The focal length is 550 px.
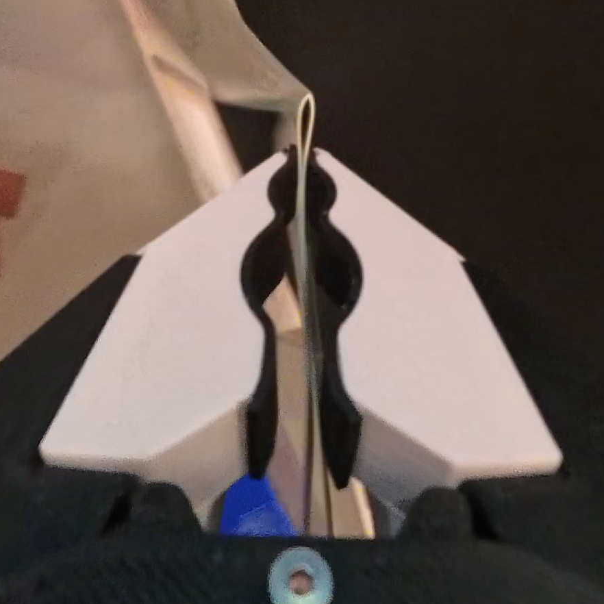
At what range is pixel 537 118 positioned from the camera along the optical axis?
13.0cm

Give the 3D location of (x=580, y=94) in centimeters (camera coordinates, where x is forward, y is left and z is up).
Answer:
(11.9, -6.4, 4.8)

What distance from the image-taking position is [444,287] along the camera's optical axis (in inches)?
3.53

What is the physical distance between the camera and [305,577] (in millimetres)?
58

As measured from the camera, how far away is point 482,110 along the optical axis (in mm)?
142

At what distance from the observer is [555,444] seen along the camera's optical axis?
0.070 meters

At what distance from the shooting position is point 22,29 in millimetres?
342

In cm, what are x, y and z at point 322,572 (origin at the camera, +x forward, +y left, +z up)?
(5.7, -0.2, -2.4)

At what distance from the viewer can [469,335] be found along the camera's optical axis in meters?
0.082

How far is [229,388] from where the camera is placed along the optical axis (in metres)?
0.075

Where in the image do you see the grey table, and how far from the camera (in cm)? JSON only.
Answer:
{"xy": [45, 42], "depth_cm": 34.8}
